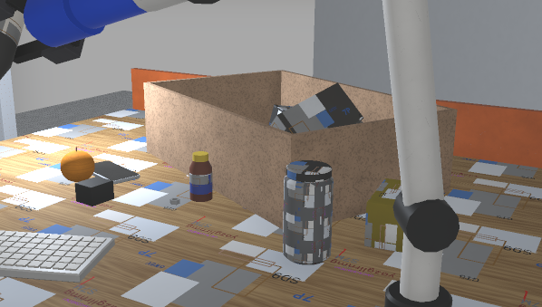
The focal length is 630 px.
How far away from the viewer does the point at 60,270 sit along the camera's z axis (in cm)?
90.3

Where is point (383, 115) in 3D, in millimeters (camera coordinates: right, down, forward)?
(249, -84, 1400)

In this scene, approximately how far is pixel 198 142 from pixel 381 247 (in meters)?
0.470

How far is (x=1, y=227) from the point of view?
42.76 inches

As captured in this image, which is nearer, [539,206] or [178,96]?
[539,206]

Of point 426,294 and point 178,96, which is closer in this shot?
point 426,294

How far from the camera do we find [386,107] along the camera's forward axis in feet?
4.558

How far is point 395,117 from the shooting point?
0.737 metres

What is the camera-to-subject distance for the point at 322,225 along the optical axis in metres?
0.939

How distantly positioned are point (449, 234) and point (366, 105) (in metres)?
0.725

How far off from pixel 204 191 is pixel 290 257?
308mm

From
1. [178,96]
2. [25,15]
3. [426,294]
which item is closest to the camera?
[25,15]

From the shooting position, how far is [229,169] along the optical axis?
1.214 m

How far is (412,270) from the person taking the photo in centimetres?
77.6

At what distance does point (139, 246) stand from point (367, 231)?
366 millimetres

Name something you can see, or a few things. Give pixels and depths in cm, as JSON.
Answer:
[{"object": "block", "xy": [94, 191], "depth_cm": 118.4}, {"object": "jar", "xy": [307, 212], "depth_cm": 92.8}]

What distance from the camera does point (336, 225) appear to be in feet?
3.642

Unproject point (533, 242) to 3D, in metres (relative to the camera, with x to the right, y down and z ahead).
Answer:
(0.434, 0.147, 1.046)
